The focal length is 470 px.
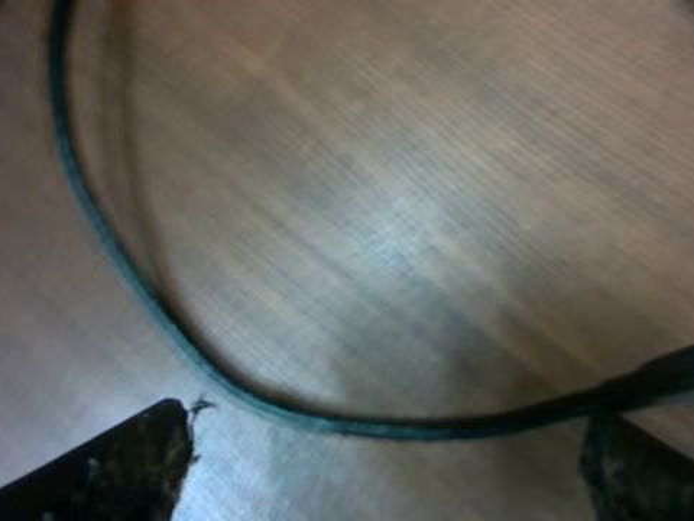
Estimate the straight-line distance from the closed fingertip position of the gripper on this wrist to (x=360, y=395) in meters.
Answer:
0.037

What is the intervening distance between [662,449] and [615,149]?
80 mm

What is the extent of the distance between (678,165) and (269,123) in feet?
0.378

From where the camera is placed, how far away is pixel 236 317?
0.144 metres

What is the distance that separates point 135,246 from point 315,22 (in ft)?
0.295

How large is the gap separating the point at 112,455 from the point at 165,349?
79 millimetres

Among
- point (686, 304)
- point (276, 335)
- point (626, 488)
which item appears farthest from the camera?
point (276, 335)

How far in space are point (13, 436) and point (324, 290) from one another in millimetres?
116

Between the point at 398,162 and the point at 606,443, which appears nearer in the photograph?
the point at 606,443

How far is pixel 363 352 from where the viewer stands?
132mm

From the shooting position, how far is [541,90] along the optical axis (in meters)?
0.124

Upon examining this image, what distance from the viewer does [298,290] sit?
5.48 inches

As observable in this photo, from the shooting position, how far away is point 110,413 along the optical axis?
15.3 cm

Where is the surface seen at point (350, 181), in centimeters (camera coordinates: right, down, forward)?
(0.1, -2.3, 13.7)

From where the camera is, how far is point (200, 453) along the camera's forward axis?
0.471 ft

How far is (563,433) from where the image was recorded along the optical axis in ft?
0.380

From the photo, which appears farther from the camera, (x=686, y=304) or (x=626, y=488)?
(x=686, y=304)

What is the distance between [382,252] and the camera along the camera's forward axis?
0.437ft

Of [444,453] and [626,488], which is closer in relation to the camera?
[626,488]

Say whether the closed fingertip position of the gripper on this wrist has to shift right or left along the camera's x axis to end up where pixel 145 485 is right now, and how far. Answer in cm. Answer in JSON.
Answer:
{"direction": "left", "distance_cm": 4.3}

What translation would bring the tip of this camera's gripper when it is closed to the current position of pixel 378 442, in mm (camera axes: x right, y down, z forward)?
(0, 16, 34)

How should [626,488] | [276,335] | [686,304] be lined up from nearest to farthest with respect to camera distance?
[626,488] < [686,304] < [276,335]

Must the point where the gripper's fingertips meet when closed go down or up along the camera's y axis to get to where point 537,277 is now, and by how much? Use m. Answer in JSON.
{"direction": "up", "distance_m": 0.030}

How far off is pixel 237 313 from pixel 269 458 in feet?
0.141

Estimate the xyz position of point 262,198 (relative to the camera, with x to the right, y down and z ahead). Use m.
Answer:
(-0.025, -0.019, 0.145)

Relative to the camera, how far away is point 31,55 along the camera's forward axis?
173 mm

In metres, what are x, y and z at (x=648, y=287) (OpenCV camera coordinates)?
(0.077, 0.007, 0.113)
